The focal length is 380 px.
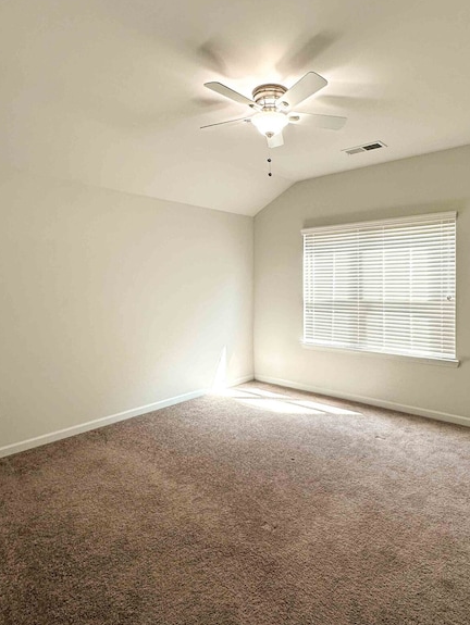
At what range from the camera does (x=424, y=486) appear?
104 inches

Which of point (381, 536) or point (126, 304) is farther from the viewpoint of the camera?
point (126, 304)

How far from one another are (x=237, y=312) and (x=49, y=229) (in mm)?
2549

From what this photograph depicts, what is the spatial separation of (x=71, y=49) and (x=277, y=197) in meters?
3.33

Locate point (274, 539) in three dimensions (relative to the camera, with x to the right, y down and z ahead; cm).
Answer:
(23, 123, 217)

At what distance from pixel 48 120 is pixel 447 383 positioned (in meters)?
4.19

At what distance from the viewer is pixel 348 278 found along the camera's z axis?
174 inches

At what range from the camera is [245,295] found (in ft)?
17.5

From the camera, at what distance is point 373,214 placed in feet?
13.6

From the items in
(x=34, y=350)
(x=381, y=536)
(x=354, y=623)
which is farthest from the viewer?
(x=34, y=350)

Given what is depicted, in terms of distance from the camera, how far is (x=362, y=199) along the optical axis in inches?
166

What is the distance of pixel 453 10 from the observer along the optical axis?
1.65 meters

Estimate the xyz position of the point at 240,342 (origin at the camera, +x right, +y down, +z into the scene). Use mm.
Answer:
(105, 400, 5344)

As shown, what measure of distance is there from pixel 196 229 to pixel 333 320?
202cm

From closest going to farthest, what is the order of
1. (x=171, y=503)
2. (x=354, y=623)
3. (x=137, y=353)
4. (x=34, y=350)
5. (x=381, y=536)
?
(x=354, y=623), (x=381, y=536), (x=171, y=503), (x=34, y=350), (x=137, y=353)

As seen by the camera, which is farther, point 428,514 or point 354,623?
point 428,514

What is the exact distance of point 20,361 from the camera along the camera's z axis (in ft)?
11.2

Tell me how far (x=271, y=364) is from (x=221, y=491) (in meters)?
2.77

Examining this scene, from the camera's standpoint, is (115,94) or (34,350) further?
(34,350)

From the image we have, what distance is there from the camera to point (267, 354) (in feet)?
17.6

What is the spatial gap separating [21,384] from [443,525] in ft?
10.9

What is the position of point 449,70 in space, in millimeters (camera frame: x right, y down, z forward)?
(1339, -1513, 2170)

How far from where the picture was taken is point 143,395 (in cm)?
431
